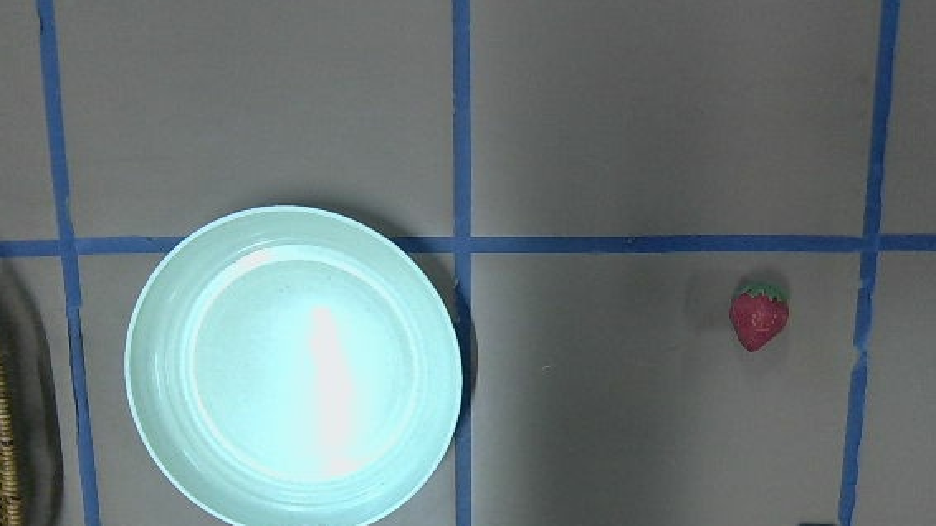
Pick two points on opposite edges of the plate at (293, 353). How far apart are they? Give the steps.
Physical size: about 19.7 cm
Edges: (124, 371), (460, 371)
Size in the image = 460 - 124 = 336 px
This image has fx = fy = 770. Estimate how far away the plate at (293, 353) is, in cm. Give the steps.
Distance from the camera = focal length * physical size / size in the image = 770 * 19.7 / 336 = 45.1 cm
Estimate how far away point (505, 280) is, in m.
0.46
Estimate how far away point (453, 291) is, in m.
0.46
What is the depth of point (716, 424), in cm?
47.4
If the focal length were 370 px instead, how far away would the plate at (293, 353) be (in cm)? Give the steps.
Distance from the camera = focal length * physical size / size in the image = 370 * 19.7 / 336 = 21.7 cm
